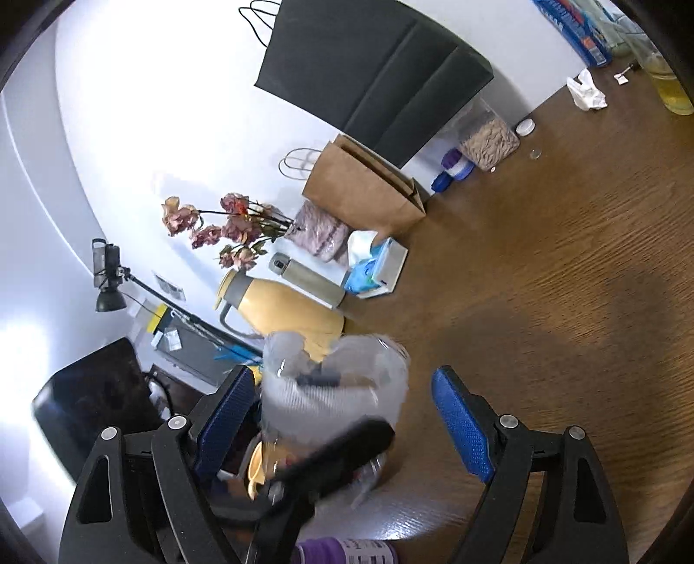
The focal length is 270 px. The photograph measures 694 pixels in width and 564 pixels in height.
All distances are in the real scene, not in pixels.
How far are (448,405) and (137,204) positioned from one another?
1.512m

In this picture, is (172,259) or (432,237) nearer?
(432,237)

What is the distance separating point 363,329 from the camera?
0.532 m

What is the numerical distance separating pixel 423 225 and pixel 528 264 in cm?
31.4

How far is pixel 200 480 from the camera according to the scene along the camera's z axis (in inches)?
2.05

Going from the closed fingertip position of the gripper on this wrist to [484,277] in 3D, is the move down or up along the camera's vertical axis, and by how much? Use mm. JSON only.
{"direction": "up", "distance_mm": 58}

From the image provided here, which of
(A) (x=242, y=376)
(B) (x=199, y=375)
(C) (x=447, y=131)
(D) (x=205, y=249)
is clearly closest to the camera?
(A) (x=242, y=376)

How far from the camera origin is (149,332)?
8.621 ft

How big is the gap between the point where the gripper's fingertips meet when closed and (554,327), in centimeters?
18.4

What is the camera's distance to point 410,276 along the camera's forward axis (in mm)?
472

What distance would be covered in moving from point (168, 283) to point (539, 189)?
2316 millimetres

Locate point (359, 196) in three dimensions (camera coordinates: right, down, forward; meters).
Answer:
(0.038, -0.223, 0.576)

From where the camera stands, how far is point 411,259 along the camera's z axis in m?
0.500

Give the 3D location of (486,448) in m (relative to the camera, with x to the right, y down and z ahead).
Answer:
(0.042, 0.045, 0.061)

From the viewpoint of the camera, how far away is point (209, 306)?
1969mm

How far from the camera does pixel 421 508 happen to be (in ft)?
0.610

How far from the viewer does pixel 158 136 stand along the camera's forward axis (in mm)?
609

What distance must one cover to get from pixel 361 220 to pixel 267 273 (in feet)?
2.106

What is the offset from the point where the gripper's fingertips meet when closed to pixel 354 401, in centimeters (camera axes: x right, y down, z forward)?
(0.3, 0.6, -2.9)

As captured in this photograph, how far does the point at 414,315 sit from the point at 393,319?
5.9cm

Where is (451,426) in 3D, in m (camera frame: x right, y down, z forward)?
(0.041, 0.050, 0.087)

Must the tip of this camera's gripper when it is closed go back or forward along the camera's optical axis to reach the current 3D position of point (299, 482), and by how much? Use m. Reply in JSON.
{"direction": "back", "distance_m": 0.055}

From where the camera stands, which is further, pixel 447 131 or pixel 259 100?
pixel 259 100

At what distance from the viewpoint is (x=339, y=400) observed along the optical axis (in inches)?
3.96

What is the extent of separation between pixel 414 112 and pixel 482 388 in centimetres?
37.5

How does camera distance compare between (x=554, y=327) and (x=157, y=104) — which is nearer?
(x=554, y=327)

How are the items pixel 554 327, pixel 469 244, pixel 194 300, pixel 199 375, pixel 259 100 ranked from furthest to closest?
1. pixel 199 375
2. pixel 194 300
3. pixel 259 100
4. pixel 469 244
5. pixel 554 327
